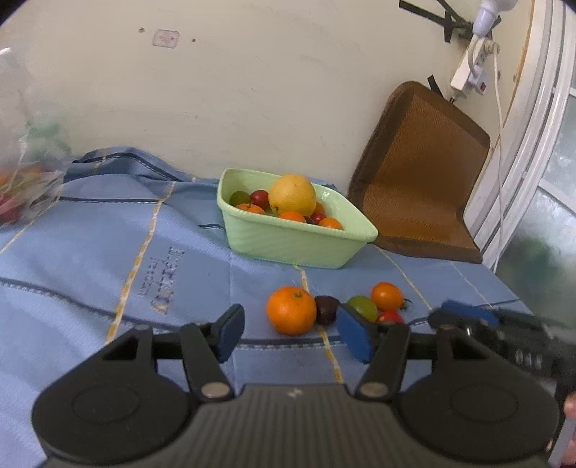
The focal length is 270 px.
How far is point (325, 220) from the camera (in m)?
0.333
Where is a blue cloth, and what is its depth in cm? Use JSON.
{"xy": [64, 269], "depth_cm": 16.1}
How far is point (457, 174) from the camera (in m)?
0.503
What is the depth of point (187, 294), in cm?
19.5
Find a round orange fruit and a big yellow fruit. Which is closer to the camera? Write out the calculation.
Round orange fruit: at (291, 309), depth ≈ 18.4 cm
Big yellow fruit: at (292, 192), depth ≈ 32.4 cm
Compare the depths: 18.4 < 32.4
Closer to the camera: round orange fruit
